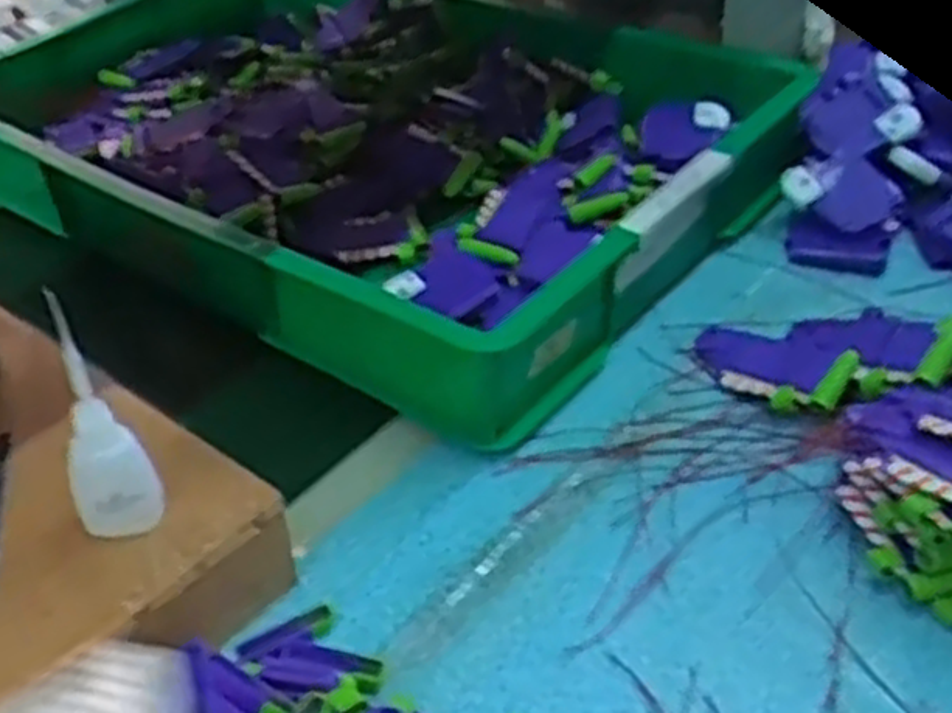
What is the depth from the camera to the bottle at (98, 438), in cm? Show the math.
Edges: (49, 289), (133, 537)
Real span across the line of sight ≈ 10.6 cm
Span in pixels = √((133 − 49)² + (537 − 289)²) = 262 px
Focal length ≈ 1130 px
Distance = focal length × real span ÷ span in pixels = 1130 × 10.6 ÷ 262 = 45.7 cm
